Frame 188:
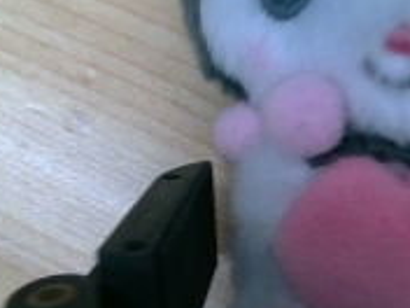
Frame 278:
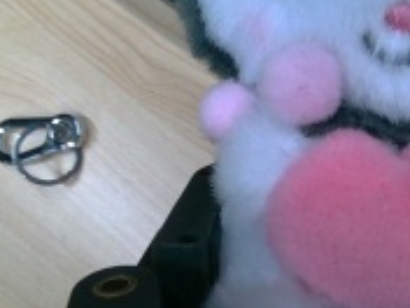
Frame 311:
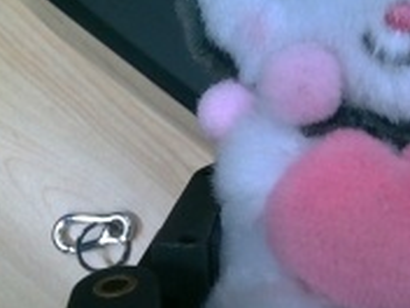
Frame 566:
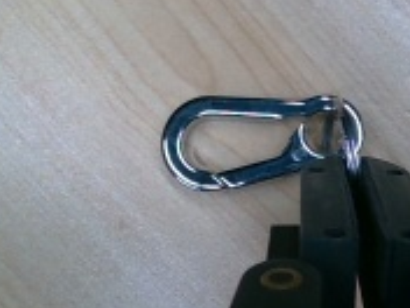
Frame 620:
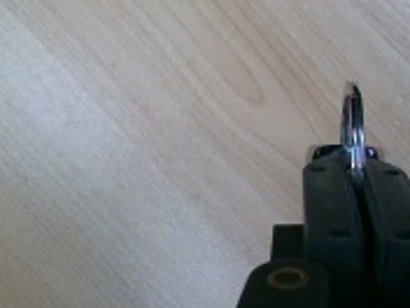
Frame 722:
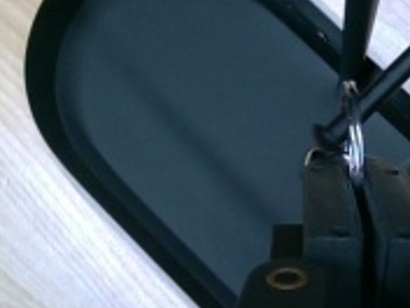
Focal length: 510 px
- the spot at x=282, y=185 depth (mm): 286
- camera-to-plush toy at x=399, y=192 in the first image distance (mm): 64
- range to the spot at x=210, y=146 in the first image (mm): 111
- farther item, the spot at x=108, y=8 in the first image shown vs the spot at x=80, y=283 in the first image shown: spot at x=108, y=8 in the first image shown
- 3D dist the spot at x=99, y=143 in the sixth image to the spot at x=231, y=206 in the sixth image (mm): 87
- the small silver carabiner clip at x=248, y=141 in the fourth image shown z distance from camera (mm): 128
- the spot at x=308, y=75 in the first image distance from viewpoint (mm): 70
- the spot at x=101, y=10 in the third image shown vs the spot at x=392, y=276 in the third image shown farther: spot at x=101, y=10 in the third image shown
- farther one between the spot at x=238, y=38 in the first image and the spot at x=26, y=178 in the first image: spot at x=26, y=178 in the first image
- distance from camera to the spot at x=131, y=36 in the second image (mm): 266
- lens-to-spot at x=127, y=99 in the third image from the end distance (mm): 133
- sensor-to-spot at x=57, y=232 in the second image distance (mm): 270
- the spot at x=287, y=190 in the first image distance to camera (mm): 71
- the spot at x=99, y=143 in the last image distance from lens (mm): 315
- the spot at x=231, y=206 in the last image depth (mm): 292
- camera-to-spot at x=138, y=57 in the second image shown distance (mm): 264
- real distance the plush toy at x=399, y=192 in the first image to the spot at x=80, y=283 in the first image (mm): 44
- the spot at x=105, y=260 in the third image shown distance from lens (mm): 313
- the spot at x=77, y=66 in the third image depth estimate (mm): 330
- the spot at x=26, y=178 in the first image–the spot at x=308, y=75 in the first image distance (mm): 74
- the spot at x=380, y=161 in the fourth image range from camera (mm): 108
